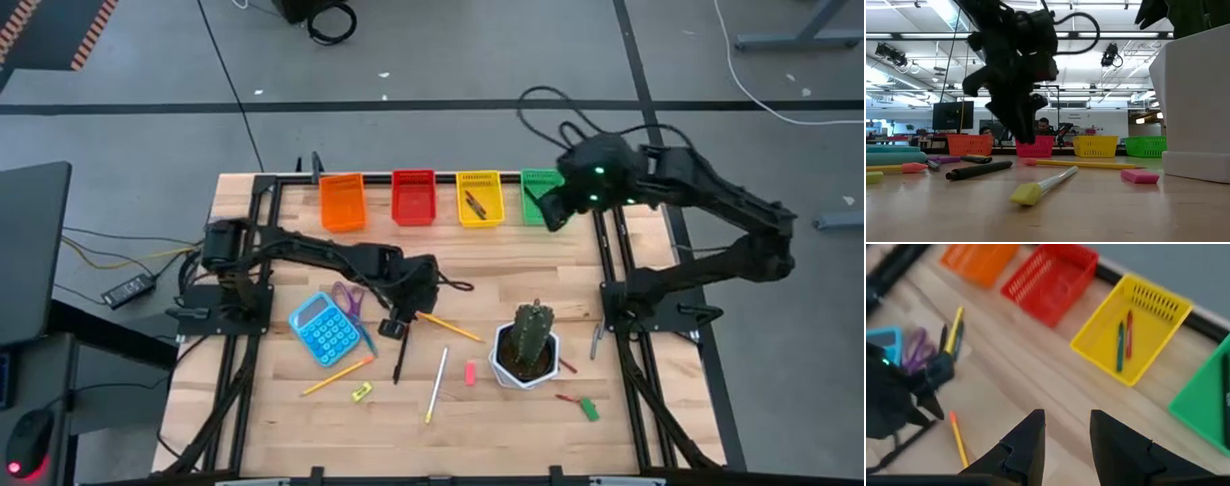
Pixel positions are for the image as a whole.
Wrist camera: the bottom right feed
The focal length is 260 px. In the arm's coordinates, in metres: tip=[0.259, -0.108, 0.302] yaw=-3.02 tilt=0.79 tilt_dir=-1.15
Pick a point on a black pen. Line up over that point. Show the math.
Black pen: pixel (1226, 402)
Going straight down, the gripper lands at: (1113, 462)
Error right in the image ≈ 0.162 m
Error up in the image ≈ 0.077 m
Image right, in the arm's axes = (cos(yaw), sin(yaw)) = (cos(-3.02), sin(-3.02)) = (-0.993, -0.121)
Image up, in the arm's axes = (-sin(yaw), cos(yaw)) = (0.121, -0.993)
Move = error right * image right + error up * image up = 0.162 * (-0.993, -0.121) + 0.077 * (0.121, -0.993) = (-0.152, -0.096) m
New position = tip + move = (0.259, -0.108) + (-0.152, -0.096) = (0.107, -0.204) m
Distance to move = sqrt((-0.152)^2 + (-0.096)^2) = 0.180 m
Lined up before the move (within 0.02 m)? 0.180 >= 0.02, so no
